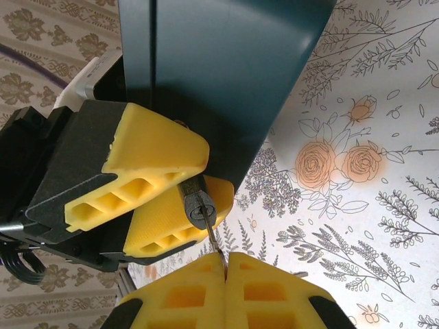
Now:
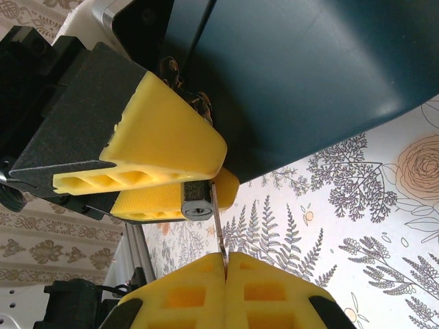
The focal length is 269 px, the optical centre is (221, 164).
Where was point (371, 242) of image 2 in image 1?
[293, 229]
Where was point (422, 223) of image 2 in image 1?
[317, 205]
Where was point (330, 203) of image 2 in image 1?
[264, 209]
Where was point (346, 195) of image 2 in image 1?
[272, 200]
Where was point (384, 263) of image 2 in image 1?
[303, 241]
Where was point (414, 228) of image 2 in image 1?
[314, 210]
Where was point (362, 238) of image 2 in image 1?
[288, 228]
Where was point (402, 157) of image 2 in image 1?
[297, 162]
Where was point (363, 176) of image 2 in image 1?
[279, 182]
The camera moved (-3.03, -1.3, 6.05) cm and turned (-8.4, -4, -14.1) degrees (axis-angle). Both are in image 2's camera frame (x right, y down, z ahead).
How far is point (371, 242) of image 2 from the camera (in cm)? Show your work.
Same point in image 1: (293, 229)
Lens distortion: small
With the camera's turn undone = (293, 229) rotated by (8.4, 4, 14.1) degrees = (298, 207)
Disparity in x = 298 - 371 = -73 px
Pixels from centre = 298 - 221 = 77 px
Depth = (focal length × move right - pixels from centre × move ahead) / disparity = (269 × (-3.03) - 77 × 6.05) / (-73) = (-815.07 - 465.85) / (-73) = -1280.92 / (-73) = 17.5 cm
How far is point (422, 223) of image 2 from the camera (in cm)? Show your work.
Same point in image 1: (317, 205)
Lens distortion: small
With the camera's turn undone = (317, 205) rotated by (8.4, 4, 14.1) degrees = (328, 191)
Disparity in x = 328 - 422 = -94 px
Pixels from centre = 328 - 221 = 107 px
Depth = (focal length × move right - pixels from centre × move ahead) / disparity = (269 × (-3.03) - 107 × 6.05) / (-94) = (-815.07 - 647.35) / (-94) = -1462.42 / (-94) = 15.6 cm
